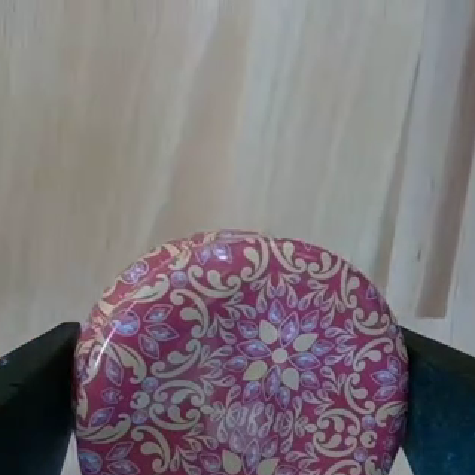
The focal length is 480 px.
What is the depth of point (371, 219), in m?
0.291
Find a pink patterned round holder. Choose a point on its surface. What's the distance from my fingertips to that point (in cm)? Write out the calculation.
Where the fingertips would meet: at (234, 356), depth ≈ 11.0 cm
Pink patterned round holder: at (240, 389), depth ≈ 7.9 cm
Ahead = object depth - fingertip depth = 7.9 - 11.0 = -3.1 cm
Right of the fingertips ≈ -0.2 cm
Down from the fingertips ≈ 0.0 cm
Straight-line distance = √(ahead² + right² + down²) = √((-3.1)² + (-0.2)² + 0.0²) = 3.1 cm
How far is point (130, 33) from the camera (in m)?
0.254
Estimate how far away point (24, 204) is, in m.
0.260
